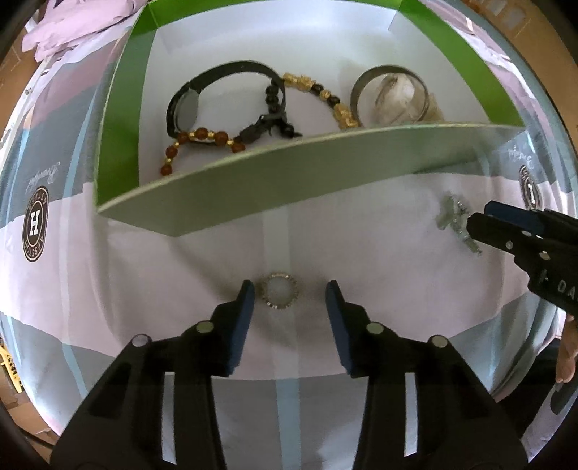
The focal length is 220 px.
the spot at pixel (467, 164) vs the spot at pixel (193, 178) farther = The spot at pixel (467, 164).
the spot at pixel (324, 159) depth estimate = 80 millimetres.
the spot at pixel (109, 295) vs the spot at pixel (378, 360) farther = The spot at pixel (109, 295).
